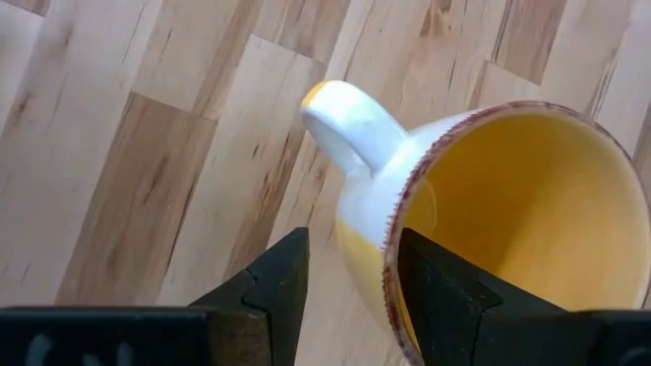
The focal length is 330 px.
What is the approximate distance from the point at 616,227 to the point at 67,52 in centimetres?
23.2

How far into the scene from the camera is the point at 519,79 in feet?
0.676

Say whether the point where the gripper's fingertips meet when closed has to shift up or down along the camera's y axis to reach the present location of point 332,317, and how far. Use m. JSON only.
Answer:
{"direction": "down", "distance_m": 0.056}

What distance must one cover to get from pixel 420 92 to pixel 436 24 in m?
0.041

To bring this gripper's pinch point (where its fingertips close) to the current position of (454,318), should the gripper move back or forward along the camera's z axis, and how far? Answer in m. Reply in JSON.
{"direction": "back", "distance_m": 0.041}

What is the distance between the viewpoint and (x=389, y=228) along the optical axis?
81 millimetres

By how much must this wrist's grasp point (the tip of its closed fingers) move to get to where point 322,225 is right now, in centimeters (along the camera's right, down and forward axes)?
(-1.3, 0.3, 7.3)

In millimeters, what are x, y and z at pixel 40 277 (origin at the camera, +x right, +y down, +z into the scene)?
(-137, 43, 155)

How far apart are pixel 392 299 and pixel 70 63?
0.178 meters

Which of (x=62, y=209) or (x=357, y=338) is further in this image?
(x=357, y=338)

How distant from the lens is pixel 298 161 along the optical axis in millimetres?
179

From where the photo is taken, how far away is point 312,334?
0.605 feet

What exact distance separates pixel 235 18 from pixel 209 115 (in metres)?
0.052

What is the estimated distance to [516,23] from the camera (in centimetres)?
20.4

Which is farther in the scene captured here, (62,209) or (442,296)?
(62,209)

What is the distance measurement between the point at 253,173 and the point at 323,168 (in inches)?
1.49

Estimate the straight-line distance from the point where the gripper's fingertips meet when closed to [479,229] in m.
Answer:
0.064

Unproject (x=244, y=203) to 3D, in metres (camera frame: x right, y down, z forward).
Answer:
(-0.044, 0.010, 0.174)

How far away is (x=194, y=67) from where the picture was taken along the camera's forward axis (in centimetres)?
16.6

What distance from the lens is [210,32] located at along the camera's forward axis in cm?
16.7

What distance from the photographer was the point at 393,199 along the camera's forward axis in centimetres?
8.3

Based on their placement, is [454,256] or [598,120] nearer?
[454,256]

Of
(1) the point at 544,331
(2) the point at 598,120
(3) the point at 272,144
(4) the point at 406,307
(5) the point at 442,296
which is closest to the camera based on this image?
(1) the point at 544,331

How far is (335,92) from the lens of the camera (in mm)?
100

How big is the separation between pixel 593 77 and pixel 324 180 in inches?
7.70

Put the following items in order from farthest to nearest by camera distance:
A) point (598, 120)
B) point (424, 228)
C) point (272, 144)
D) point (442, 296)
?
point (598, 120), point (272, 144), point (424, 228), point (442, 296)

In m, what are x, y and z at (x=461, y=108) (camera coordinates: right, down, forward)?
(0.081, -0.047, 0.198)
